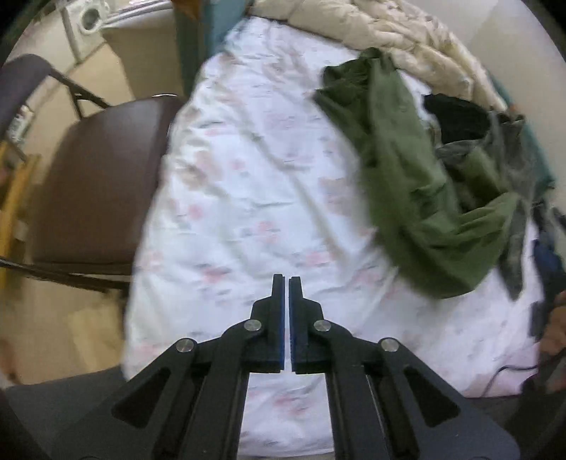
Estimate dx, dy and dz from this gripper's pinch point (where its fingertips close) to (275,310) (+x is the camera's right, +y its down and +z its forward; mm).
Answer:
(-4, 1, -41)

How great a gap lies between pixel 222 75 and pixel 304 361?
431mm

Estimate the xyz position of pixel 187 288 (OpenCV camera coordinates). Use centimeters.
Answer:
(-10.5, 6.6, 21.3)

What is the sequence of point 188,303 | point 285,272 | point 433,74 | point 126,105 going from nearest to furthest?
point 188,303 → point 285,272 → point 126,105 → point 433,74

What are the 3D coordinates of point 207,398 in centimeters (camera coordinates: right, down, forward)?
(-2.2, 4.8, 4.4)

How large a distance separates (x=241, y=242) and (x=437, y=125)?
1.858ft

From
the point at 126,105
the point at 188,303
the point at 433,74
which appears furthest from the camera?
the point at 433,74

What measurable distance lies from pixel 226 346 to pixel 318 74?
1.686 feet

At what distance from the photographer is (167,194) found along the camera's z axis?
0.778ft

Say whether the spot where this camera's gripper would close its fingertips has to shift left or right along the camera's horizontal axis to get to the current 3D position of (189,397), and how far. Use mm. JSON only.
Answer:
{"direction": "left", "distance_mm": 30}

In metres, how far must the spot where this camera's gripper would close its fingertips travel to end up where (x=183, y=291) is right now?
0.138

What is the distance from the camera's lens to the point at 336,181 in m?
0.314

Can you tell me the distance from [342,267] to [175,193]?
0.743 ft

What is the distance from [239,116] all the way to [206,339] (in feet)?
1.015

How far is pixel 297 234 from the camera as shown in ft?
0.901

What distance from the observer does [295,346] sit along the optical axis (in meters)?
0.070

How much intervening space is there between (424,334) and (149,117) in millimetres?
621

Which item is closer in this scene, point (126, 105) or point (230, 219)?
point (230, 219)

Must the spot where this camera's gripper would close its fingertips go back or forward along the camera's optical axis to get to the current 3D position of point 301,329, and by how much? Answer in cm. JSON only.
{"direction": "back", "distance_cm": 5.2}

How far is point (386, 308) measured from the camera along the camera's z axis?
0.859ft

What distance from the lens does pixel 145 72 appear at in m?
0.489

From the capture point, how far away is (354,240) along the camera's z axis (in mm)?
285

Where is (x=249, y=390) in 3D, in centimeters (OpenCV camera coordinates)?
(-4.0, 18.6, 19.5)

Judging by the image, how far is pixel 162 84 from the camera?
550 millimetres

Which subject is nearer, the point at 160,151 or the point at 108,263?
the point at 108,263

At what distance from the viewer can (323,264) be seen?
0.874 ft

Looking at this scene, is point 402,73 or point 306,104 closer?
point 306,104
